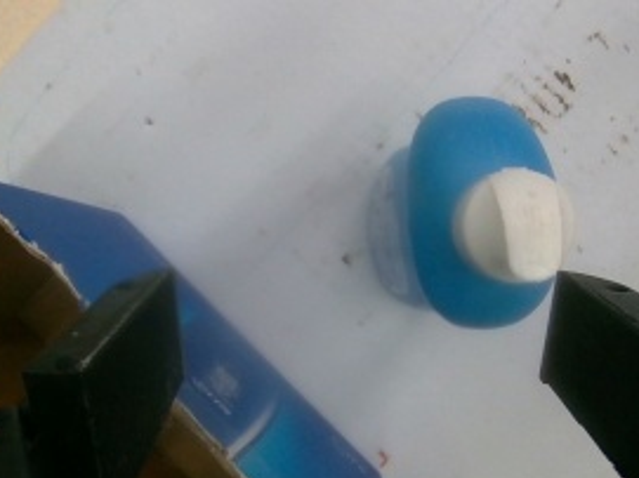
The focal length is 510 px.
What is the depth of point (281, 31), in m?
0.326
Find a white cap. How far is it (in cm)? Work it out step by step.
Pixel: (512, 229)
Edges: (456, 224), (571, 224)
Span in the image = 571 − 456 = 115 px
Physical span ≈ 3.1 cm
Depth = focal length × physical span / span in the image = 510 × 3.1 / 115 = 13.7 cm
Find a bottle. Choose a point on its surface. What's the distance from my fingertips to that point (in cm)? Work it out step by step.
Where the fingertips would meet: at (357, 317), depth ≈ 11.4 cm
Bottle: at (470, 213), depth ≈ 14.8 cm
Ahead = object depth − fingertip depth = 14.8 − 11.4 = 3.4 cm
Right of the fingertips ≈ 3.6 cm
Down from the fingertips ≈ -2.8 cm
Straight-line distance = √(ahead² + right² + down²) = √(3.4² + 3.6² + (-2.8)²) = 5.7 cm
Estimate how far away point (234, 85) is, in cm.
32.8
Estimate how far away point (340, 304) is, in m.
0.337
